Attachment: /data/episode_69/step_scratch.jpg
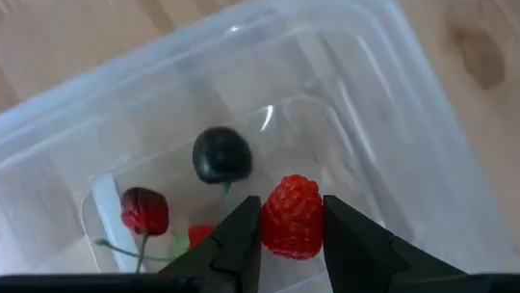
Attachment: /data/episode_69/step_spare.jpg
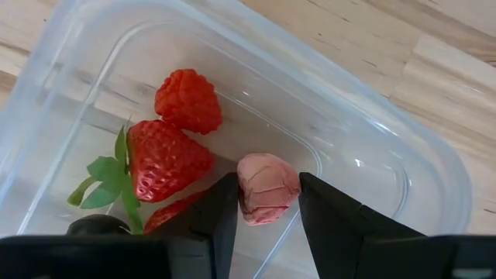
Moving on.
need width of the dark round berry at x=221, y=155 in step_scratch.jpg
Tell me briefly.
Close to 1.0 inches.
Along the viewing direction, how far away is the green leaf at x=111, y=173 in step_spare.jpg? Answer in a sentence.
I'd say 4.6 inches.
